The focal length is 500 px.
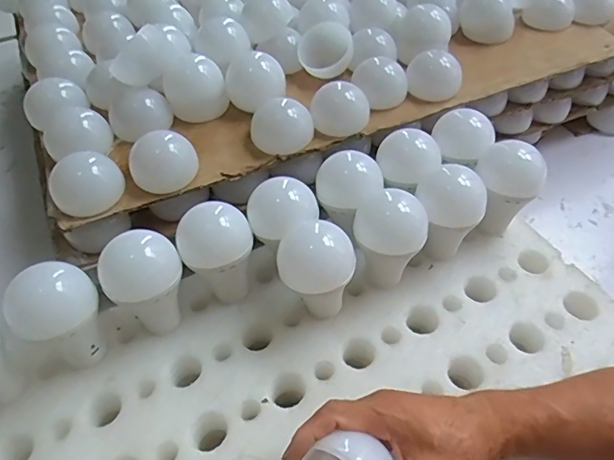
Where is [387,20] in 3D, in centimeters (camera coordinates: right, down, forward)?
(10.3, -26.5, 63.4)

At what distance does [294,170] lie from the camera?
56.1 centimetres

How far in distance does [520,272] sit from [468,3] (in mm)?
376

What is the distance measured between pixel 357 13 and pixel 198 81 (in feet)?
0.77

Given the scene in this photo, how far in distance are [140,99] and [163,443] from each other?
0.35 m

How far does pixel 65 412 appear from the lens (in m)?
0.42

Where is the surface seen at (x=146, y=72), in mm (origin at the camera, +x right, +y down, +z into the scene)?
(-168, -165, 534)

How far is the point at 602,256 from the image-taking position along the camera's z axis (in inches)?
23.74

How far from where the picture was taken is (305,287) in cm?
41.7

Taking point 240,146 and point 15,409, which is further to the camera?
point 240,146

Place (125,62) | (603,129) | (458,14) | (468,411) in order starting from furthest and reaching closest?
(603,129) → (458,14) → (125,62) → (468,411)

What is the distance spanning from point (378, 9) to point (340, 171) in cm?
27.7

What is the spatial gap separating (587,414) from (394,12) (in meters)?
0.52

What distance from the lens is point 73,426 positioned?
414mm

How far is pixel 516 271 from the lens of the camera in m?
0.50

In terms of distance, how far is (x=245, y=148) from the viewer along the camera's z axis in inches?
21.08

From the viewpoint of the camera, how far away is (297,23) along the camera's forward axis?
643mm

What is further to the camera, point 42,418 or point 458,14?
point 458,14

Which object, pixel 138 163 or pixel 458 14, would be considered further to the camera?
pixel 458 14

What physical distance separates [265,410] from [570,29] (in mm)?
640

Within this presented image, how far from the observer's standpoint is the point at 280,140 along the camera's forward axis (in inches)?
20.60

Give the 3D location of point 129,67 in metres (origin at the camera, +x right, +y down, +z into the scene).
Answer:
(-0.185, -0.168, 0.529)

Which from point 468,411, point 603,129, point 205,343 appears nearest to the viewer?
point 468,411
